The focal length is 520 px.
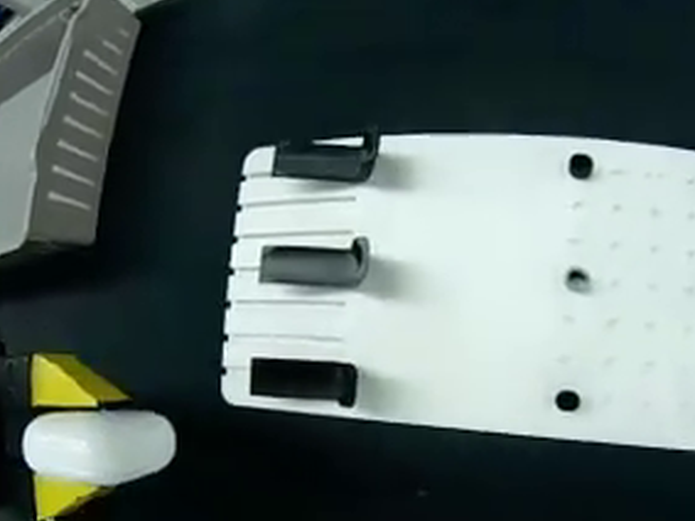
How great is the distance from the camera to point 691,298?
21.7cm

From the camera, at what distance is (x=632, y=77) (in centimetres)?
25.7

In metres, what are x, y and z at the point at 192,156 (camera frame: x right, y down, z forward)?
(-0.112, -0.080, 0.362)

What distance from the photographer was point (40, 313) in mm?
409

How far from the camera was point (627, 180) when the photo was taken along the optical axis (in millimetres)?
240

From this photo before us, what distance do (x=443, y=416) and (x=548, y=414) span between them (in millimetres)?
55

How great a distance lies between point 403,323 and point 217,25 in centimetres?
29.2

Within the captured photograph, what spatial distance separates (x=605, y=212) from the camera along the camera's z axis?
241 millimetres

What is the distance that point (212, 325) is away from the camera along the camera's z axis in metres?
0.326

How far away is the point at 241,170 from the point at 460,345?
0.185 meters

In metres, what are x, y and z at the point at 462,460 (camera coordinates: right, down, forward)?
(0.060, 0.104, 0.252)

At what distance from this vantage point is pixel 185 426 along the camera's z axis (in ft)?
1.060

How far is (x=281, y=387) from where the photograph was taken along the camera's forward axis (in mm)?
263

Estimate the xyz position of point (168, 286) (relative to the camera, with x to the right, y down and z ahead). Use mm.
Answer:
(-125, 12, 348)

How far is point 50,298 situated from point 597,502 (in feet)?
1.458

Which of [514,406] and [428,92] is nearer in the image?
[514,406]

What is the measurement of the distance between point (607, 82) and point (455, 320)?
0.166 m

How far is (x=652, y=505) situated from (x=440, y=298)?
15.7 centimetres

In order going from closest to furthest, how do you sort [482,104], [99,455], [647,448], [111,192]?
[99,455] < [647,448] < [482,104] < [111,192]

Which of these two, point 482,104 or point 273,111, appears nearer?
point 482,104

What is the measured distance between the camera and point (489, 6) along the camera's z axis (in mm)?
299

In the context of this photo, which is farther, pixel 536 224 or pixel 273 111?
pixel 273 111

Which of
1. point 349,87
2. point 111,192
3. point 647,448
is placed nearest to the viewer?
point 647,448
